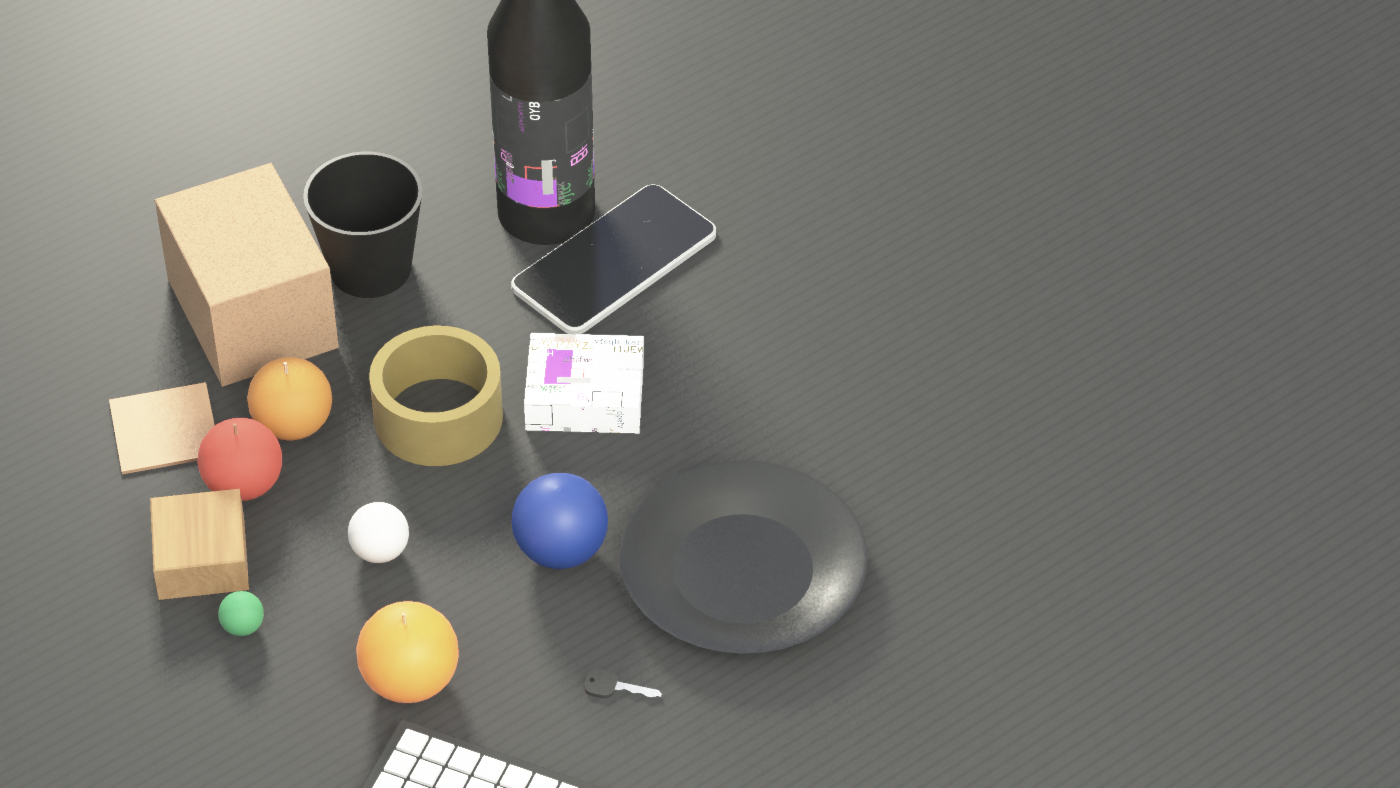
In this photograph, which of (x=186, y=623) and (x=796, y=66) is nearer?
(x=186, y=623)

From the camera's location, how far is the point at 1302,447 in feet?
7.940

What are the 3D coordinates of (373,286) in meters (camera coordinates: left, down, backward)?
(0.246, -0.081, -2.504)

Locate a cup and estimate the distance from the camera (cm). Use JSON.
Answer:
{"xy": [365, 220], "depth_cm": 254.1}

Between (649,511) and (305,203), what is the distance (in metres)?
0.360

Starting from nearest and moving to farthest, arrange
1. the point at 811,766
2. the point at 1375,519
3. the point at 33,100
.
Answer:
the point at 811,766, the point at 1375,519, the point at 33,100

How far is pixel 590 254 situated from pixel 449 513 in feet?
0.880

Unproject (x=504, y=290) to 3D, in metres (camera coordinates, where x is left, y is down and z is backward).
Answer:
(0.148, -0.079, -2.522)

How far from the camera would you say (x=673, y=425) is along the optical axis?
2.432m

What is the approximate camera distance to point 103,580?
7.655ft

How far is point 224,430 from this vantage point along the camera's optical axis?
2355mm

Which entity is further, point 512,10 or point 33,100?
point 33,100

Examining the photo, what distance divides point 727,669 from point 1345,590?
17.32 inches

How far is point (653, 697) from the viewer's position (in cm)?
226.4

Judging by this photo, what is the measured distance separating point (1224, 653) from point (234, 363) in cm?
74.8

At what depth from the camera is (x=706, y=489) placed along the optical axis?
2.374 meters

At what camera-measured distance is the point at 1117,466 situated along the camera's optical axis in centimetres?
240.7

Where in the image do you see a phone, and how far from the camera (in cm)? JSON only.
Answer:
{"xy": [613, 259], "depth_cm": 253.3}

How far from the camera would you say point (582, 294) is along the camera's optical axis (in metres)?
2.508
